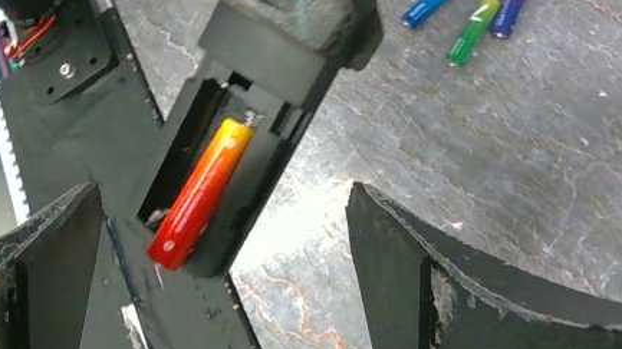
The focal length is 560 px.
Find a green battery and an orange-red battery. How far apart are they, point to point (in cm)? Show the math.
Green battery: at (477, 25), depth ≈ 30.3 cm
Orange-red battery: at (190, 216), depth ≈ 14.5 cm
Offset across the image ≈ 16.4 cm
Depth offset = 30.3 − 14.5 = 15.8 cm
Distance = √(offset across the image² + depth offset²) = √(16.4² + 15.8²) = 22.8 cm
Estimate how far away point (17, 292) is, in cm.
9.1
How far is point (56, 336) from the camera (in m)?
0.11
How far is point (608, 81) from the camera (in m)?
0.28
